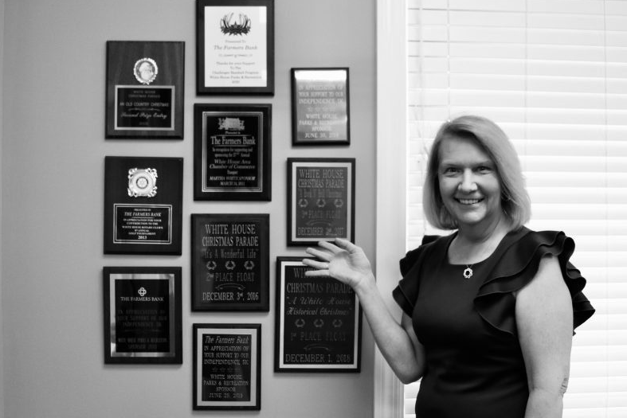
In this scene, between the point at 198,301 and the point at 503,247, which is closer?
the point at 503,247

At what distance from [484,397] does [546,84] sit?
1.10m

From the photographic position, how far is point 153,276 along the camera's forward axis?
5.20 ft

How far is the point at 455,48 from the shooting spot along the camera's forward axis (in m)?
1.71

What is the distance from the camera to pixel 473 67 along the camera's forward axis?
1.72 meters

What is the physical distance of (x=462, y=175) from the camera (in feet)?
4.35

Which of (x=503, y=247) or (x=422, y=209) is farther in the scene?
(x=422, y=209)

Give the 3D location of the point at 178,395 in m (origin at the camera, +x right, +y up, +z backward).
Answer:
(-0.46, -0.63, -1.58)

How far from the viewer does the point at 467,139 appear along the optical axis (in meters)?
1.33

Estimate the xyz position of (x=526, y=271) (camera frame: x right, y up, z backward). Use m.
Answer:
(0.53, -0.16, -1.24)

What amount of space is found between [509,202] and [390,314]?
47 centimetres

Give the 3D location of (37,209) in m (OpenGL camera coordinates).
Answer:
(-0.94, 0.00, -1.58)

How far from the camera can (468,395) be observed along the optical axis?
1269mm

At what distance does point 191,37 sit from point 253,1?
0.79 feet

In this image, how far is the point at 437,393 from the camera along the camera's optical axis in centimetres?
133

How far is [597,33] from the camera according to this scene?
1774 millimetres

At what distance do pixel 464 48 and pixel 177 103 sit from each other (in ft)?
3.28

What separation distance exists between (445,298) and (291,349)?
1.87 feet

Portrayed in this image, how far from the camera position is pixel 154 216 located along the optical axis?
1.59 m

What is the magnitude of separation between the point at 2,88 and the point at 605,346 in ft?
7.41

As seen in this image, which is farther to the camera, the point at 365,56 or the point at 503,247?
the point at 365,56
